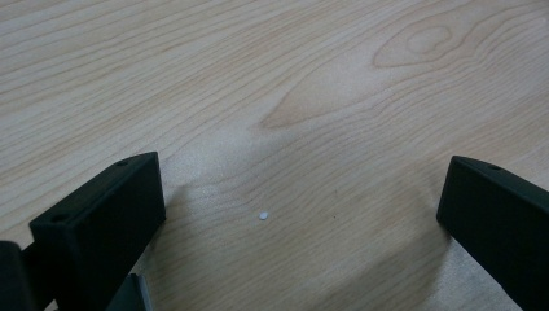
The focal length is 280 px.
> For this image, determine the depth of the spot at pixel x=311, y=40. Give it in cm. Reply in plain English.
12.9 centimetres or so.
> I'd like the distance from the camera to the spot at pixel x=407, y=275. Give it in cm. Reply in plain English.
It's about 8.8 centimetres away.
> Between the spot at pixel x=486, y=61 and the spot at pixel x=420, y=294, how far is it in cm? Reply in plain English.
About 10.5 centimetres, straight-line.
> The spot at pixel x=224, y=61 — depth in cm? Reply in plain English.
It's roughly 12.4 centimetres from the lens.
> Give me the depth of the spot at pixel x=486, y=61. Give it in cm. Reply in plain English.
The depth is 12.4 centimetres.
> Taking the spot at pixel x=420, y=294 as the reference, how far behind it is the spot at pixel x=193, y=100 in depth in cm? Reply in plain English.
Close to 2.9 centimetres.
